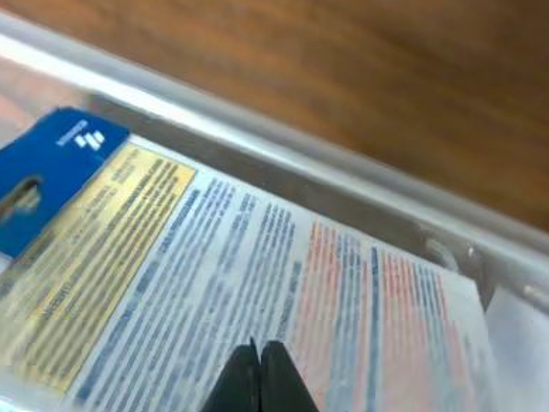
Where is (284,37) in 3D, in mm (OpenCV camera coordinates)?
(4, -67, 183)

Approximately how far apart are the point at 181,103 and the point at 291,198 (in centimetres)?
6.0

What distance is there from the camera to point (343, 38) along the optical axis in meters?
0.184

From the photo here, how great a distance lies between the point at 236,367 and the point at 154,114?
5.20 inches

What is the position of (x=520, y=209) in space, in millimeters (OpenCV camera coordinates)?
(103, 2, 195)

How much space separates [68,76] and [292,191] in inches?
4.04

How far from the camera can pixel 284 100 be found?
18.6 centimetres

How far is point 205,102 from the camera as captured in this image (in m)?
0.186

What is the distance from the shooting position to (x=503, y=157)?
192 mm

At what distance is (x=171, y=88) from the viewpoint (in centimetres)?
18.5

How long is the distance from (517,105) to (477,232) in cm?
5.4

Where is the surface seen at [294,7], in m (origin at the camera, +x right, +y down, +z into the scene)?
(0.008, -0.078, 0.181)

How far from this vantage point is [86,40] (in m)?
0.181

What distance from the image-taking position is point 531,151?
0.630 feet

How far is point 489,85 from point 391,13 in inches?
1.93

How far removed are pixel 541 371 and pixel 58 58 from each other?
0.805ft

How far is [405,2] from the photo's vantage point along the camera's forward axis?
0.182 m

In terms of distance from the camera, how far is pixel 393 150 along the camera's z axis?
0.190 metres

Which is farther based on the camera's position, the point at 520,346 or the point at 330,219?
the point at 520,346
